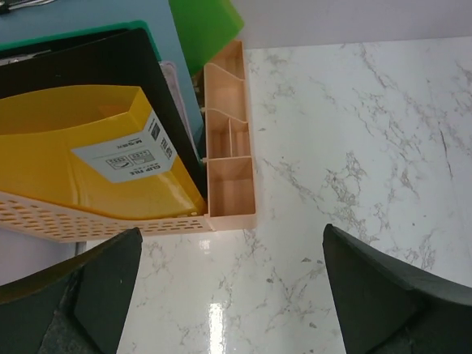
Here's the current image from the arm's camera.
Find the depth of the white sticker at (142, 154).
~24.3 cm

If I wanted my jaws lined up with the white sticker at (142, 154), how far would I slide sideways?
left by 6.8 cm

